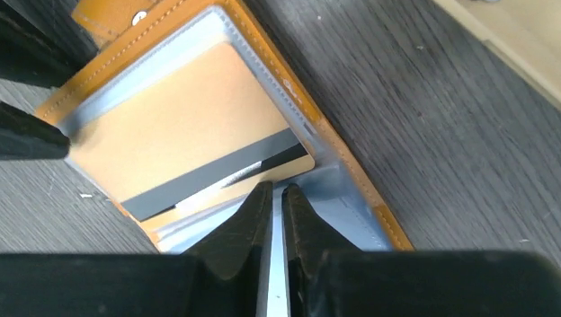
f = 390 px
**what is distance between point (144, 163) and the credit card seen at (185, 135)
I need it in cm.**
They're about 2.3cm apart.

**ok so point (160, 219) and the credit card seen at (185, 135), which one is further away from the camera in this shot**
Point (160, 219), I'd say.

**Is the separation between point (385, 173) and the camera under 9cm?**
Nope

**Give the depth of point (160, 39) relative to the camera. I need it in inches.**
About 4.7in.

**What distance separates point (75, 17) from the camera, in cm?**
Somewhere near 13.4cm.

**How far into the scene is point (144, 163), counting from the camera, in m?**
Around 0.147m.

